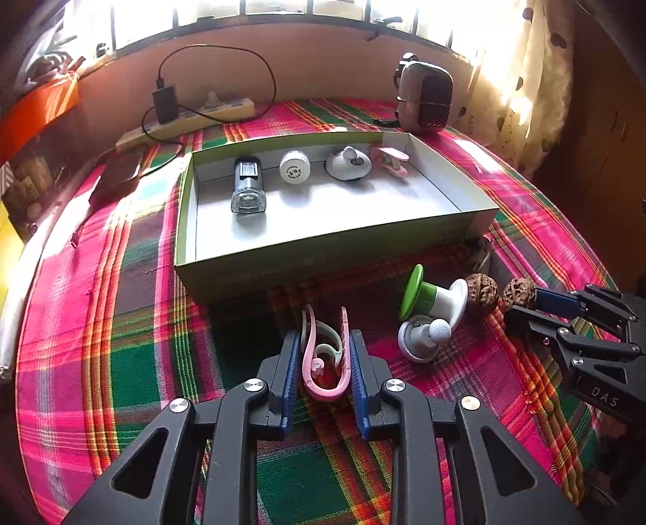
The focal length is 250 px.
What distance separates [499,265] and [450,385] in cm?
12.4

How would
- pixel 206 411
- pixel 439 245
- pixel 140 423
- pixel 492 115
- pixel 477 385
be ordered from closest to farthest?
1. pixel 206 411
2. pixel 140 423
3. pixel 477 385
4. pixel 439 245
5. pixel 492 115

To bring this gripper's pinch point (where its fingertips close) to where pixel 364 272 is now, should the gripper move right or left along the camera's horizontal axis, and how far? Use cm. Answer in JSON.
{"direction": "right", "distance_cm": 2.7}

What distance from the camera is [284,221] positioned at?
7.24 inches

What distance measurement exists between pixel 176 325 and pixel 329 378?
93 mm

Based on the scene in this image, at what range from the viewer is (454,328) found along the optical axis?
0.375ft

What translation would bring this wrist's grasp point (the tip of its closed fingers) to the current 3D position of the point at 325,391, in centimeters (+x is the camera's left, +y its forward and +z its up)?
(-0.1, -2.9, -1.7)

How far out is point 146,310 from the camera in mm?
131

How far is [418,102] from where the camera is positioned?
305 mm

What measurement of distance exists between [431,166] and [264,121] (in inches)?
10.64

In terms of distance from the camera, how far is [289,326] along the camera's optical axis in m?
0.134

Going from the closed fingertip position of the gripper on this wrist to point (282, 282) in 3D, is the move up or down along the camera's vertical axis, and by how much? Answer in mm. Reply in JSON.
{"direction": "up", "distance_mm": 30}

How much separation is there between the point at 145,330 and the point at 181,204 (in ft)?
0.273

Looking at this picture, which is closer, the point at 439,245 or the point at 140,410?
the point at 140,410

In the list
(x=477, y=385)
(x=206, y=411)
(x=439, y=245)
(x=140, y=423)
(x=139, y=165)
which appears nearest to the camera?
(x=206, y=411)

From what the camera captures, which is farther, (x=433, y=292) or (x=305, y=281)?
(x=305, y=281)

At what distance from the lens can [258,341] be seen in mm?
127

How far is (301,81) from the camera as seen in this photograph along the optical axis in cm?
42.8

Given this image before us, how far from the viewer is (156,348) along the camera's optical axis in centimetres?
11.7

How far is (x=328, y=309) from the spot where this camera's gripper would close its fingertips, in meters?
0.019

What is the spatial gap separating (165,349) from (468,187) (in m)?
0.271

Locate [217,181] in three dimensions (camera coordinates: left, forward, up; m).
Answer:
(0.103, 0.215, 0.091)

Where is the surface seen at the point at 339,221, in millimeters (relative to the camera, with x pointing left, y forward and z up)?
(-13, 189, 41)

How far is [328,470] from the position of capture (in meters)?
0.089

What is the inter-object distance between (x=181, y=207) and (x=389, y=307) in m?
0.145

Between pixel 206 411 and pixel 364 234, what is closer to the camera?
pixel 206 411

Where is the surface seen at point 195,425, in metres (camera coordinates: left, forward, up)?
(0.040, 0.061, -0.048)
